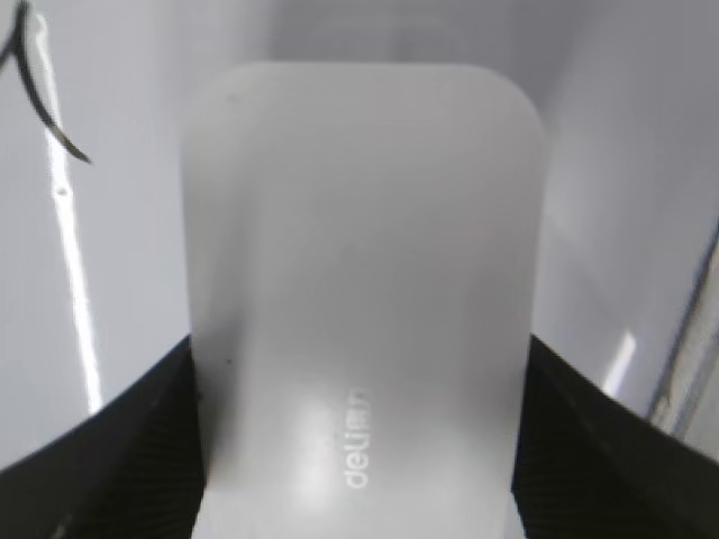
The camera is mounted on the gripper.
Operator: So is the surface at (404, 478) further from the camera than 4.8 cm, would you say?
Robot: Yes.
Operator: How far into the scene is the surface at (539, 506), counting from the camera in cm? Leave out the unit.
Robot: 9.3
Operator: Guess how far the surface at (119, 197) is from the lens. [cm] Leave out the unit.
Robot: 18.6
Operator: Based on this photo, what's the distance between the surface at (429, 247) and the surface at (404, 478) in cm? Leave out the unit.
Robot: 4.9
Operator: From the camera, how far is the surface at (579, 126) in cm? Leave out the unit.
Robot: 16.4
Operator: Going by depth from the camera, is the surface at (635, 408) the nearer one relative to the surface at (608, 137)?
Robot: No.
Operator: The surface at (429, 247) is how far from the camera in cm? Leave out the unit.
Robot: 10.1
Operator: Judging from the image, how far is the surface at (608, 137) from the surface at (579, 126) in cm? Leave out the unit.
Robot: 0.9
